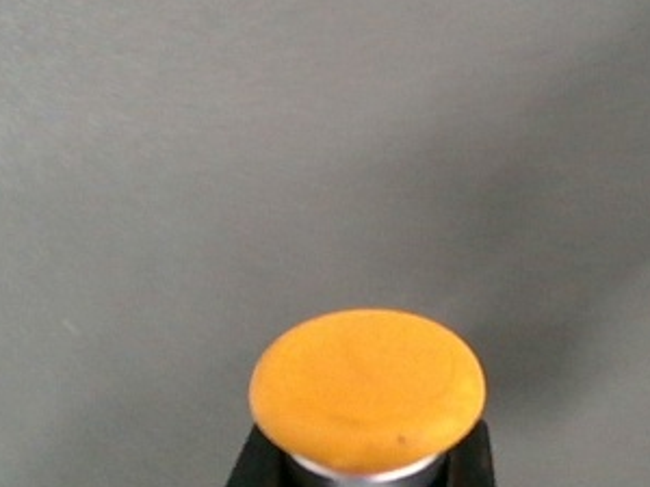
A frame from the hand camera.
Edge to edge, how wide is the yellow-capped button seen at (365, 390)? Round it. Approximately 0.04 meters.
